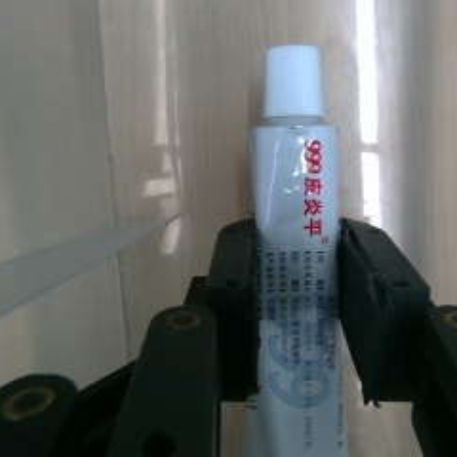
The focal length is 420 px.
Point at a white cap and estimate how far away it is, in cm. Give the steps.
Pixel: (294, 90)
Opposite edges: (293, 46), (293, 115)
Size in the image = 115 - 46 = 69 px
Real size ≈ 1.4 cm
Depth = focal length · real size / size in the image = 420 · 1.4 / 69 = 8.5 cm
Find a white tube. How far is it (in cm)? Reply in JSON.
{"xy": [296, 423], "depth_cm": 9.1}
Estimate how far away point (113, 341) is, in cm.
13.4
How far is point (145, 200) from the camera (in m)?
0.127
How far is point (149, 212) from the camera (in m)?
0.128
